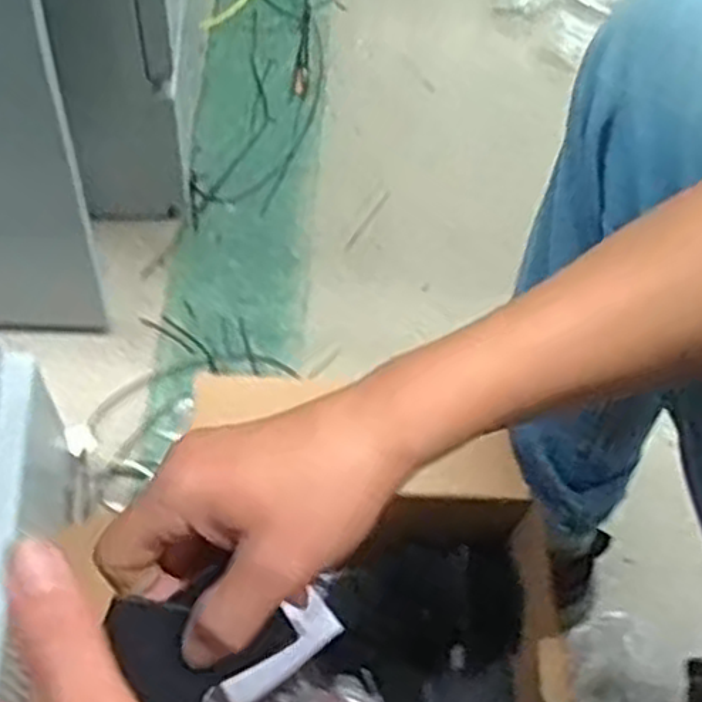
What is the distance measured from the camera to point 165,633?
387 mm

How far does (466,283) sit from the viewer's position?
102.8 cm

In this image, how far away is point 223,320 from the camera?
0.963m

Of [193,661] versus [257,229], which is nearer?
[193,661]

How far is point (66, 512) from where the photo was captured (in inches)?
32.89

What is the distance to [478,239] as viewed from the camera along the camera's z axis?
1057mm

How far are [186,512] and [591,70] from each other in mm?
328

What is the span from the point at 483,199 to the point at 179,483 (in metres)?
0.788

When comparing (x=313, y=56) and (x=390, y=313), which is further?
(x=313, y=56)

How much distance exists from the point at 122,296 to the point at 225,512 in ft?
2.126

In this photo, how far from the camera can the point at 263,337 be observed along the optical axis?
3.143ft

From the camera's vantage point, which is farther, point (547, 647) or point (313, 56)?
point (313, 56)

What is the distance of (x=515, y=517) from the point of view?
0.703 m

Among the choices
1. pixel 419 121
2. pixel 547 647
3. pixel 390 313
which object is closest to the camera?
pixel 547 647

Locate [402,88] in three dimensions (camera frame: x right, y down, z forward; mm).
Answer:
(61, -312, 1145)

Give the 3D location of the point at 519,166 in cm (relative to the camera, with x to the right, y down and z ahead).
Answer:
(19.8, -21.5, 112.2)

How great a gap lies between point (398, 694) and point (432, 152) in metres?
0.619

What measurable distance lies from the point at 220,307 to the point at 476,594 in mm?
413

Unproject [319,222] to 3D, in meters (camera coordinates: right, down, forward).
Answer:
(-0.035, -0.140, 1.036)

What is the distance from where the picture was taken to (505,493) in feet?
2.270

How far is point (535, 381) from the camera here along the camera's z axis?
14.70 inches

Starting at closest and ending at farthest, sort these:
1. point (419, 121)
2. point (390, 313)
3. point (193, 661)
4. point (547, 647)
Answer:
point (193, 661), point (547, 647), point (390, 313), point (419, 121)

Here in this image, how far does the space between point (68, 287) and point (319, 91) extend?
1.365 ft
